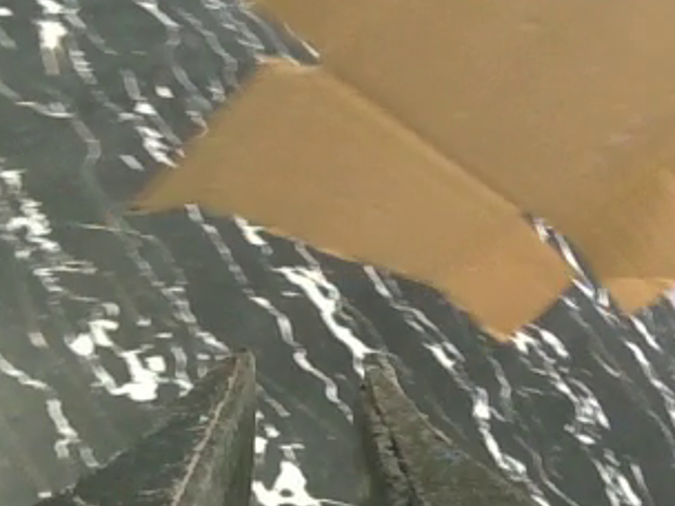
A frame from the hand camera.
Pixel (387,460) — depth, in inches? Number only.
3.9
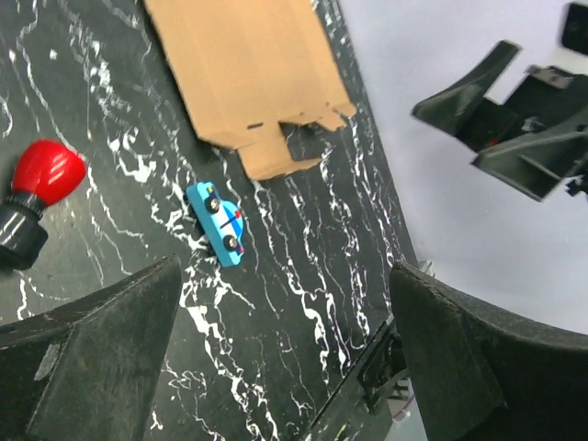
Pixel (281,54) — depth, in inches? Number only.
19.3
